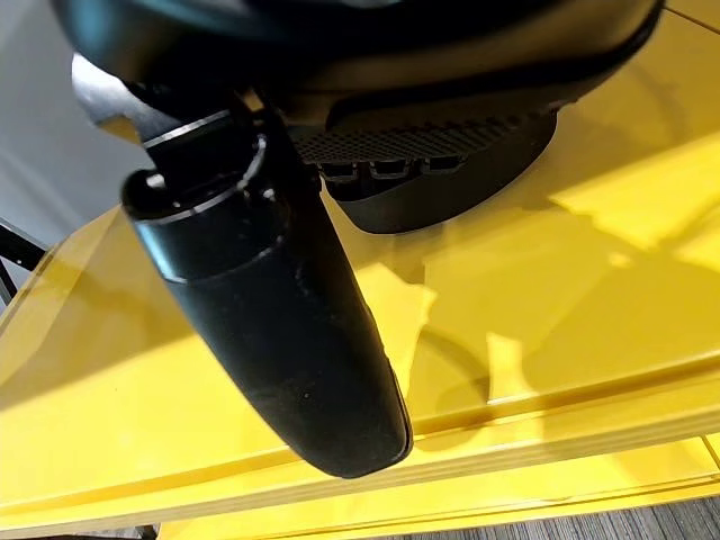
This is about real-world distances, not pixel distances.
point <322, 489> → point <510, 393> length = 8.7 centimetres.
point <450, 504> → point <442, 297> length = 46.0 centimetres.
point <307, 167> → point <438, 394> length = 10.6 centimetres.
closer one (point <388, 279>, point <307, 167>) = Point <307, 167>.
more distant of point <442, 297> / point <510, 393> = Point <442, 297>.
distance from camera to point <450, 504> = 49.1 centimetres.
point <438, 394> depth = 13.8 centimetres.
